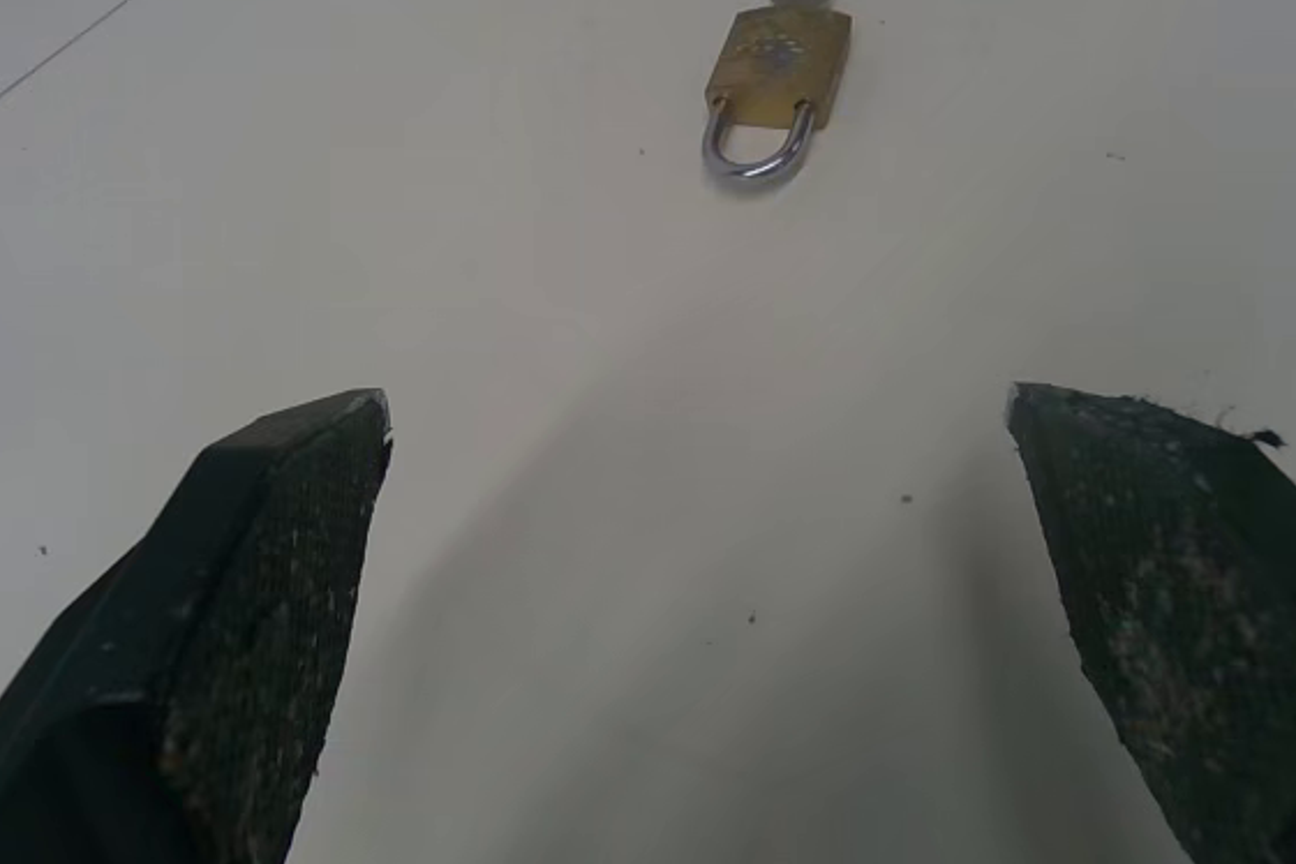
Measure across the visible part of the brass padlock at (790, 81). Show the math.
Physical size ~ 2.1 cm
Edges: (720, 60), (833, 95)
Size in the image = sqrt((833 - 720)**2 + (95 - 60)**2) = 118 px
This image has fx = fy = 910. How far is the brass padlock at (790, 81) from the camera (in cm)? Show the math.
Depth = focal length * physical size / size in the image = 910 * 2.1 / 118 = 16.2 cm
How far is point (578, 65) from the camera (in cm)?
19.3
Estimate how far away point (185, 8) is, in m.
0.25
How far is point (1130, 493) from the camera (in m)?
0.08
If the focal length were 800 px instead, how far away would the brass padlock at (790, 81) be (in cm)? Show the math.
Depth = focal length * physical size / size in the image = 800 * 2.1 / 118 = 14.2 cm
